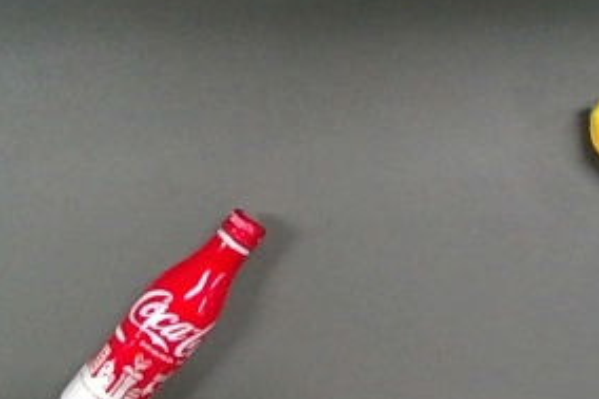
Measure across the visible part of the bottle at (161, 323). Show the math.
Actual size ≈ 5.3 cm
Endpoints: (134, 302), (193, 350)
Apparent size = √((193 − 134)² + (350 − 302)²) = 76 px
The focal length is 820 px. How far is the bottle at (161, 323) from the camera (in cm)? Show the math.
Depth = focal length × actual size / apparent size = 820 × 5.3 / 76 = 57.2 cm
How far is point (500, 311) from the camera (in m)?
0.609
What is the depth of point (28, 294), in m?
0.603
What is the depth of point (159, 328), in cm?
55.7
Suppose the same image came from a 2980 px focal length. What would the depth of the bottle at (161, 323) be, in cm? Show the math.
Depth = focal length × actual size / apparent size = 2980 × 5.3 / 76 = 207.8 cm
